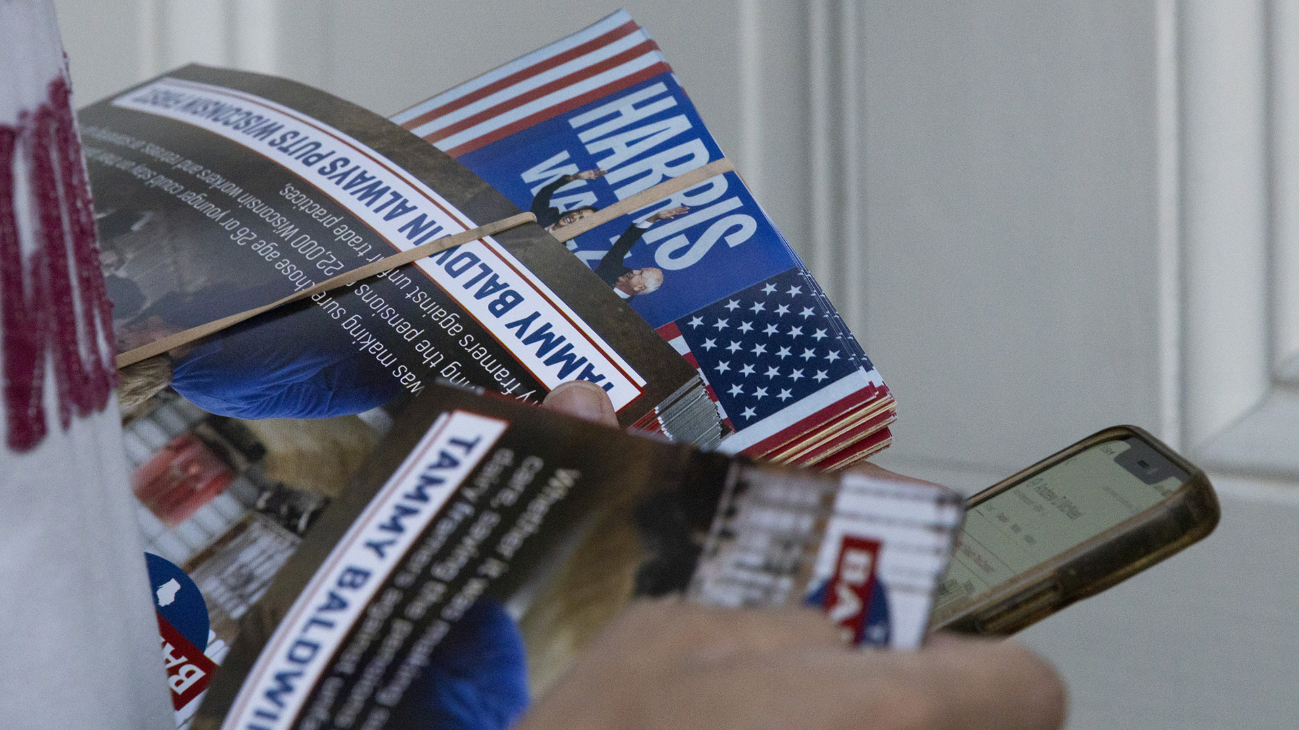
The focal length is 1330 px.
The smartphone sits 40.3 centimetres from the camera.
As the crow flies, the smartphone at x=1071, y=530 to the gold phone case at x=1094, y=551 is 1.5 centimetres.
